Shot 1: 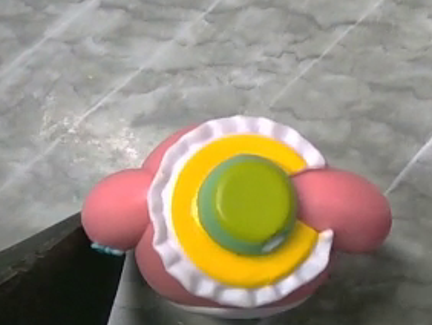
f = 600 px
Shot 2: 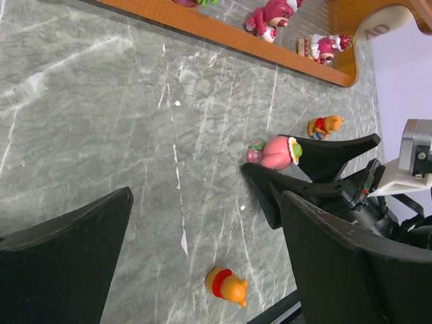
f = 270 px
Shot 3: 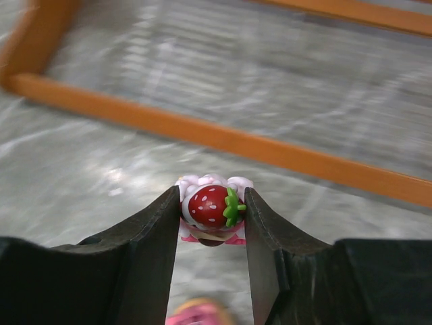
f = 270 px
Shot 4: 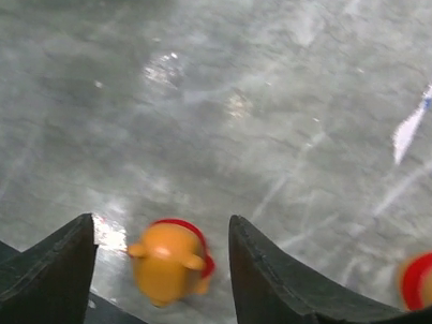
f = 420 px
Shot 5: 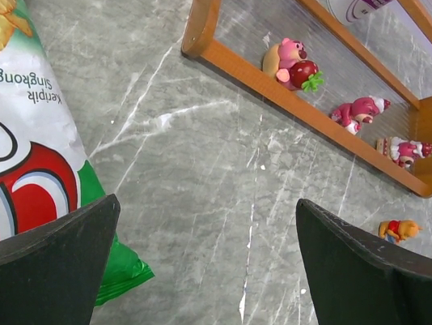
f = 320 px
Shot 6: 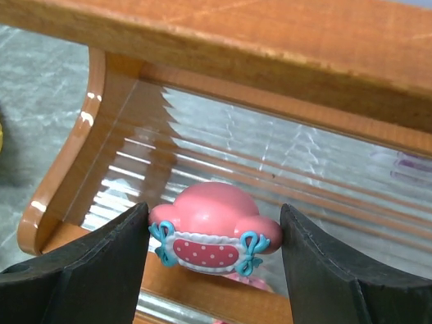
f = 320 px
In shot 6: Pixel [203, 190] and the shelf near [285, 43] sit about 10 centimeters from each other.
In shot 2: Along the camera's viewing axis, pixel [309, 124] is 43 centimeters out.
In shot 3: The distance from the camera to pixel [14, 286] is 3 centimeters.
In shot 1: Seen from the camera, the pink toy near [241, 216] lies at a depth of 10 centimeters.
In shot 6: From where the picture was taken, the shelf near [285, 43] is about 5 centimeters away.
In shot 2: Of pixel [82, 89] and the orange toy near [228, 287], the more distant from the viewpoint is the orange toy near [228, 287].
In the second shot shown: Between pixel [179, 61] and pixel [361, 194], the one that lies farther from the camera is pixel [179, 61].
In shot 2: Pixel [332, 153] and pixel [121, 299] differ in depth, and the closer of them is pixel [121, 299].
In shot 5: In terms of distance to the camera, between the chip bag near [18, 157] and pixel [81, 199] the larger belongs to pixel [81, 199].
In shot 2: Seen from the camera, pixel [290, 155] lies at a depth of 29 centimeters.
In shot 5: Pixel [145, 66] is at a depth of 28 centimeters.
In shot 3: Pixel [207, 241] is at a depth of 15 centimeters.
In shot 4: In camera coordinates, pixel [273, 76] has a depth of 18 centimeters.
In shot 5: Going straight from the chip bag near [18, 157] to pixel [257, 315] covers 25 centimeters.
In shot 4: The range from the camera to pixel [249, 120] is 18 centimeters.
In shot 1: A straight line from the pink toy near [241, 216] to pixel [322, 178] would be 2 centimeters long.
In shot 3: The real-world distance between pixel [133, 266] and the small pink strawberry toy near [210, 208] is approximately 6 centimeters.
